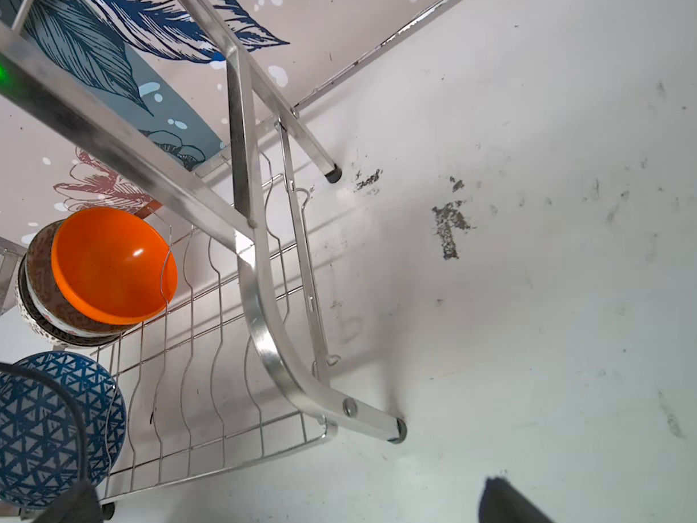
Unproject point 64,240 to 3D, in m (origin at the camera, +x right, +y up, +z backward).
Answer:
(-0.247, 0.018, -0.302)

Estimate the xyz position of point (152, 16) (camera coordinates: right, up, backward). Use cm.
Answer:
(-21.1, 24.5, -39.4)

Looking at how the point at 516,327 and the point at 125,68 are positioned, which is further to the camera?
the point at 125,68

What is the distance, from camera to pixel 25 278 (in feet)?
0.978

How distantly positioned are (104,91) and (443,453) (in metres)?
0.507

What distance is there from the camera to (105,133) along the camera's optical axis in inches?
4.63

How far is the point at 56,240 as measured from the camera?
291 millimetres

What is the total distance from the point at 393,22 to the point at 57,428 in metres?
0.523

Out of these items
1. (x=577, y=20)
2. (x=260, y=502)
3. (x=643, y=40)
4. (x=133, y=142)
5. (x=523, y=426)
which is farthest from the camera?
(x=577, y=20)

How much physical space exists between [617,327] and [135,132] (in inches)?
10.37

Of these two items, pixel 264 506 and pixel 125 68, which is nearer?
pixel 264 506

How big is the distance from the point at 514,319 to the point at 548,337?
0.021 meters

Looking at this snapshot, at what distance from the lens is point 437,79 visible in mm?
378

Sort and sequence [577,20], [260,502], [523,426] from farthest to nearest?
[577,20]
[260,502]
[523,426]

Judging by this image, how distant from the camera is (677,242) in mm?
248

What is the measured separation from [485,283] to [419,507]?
0.144 meters

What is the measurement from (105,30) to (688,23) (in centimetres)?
50.1

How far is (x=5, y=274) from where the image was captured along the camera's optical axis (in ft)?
1.096

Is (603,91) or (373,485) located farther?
(603,91)

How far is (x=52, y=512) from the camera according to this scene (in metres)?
0.069

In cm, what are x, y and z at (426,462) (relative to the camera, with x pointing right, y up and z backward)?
(4.8, -12.1, -25.2)

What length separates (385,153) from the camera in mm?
372

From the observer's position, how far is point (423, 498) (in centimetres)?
24.4
